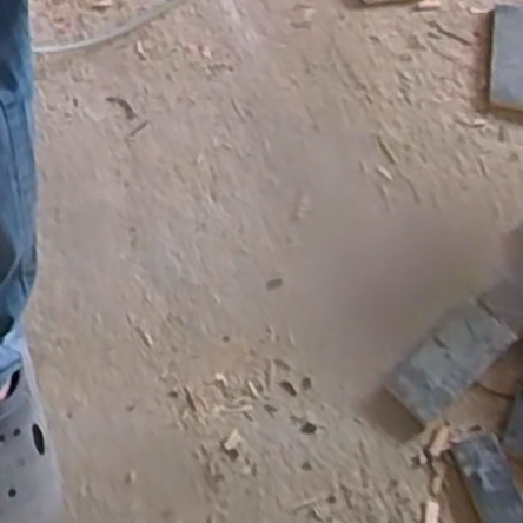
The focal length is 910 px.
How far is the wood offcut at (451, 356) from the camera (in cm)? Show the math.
Endpoints: (402, 405), (494, 316)
Real span ≈ 13.8 cm
Span in the image = √((494 − 402)² + (405 − 316)²) = 128 px
Distance = focal length × real span / span in the image = 910 × 13.8 / 128 = 98.1 cm
